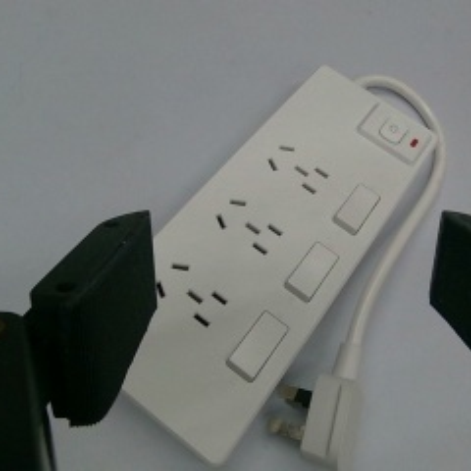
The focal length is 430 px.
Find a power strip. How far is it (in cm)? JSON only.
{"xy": [261, 246], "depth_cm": 20.5}
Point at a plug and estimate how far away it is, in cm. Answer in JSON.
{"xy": [326, 434], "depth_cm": 16.6}
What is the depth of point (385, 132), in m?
0.24
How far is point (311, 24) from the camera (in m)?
0.31
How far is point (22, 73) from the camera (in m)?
0.26
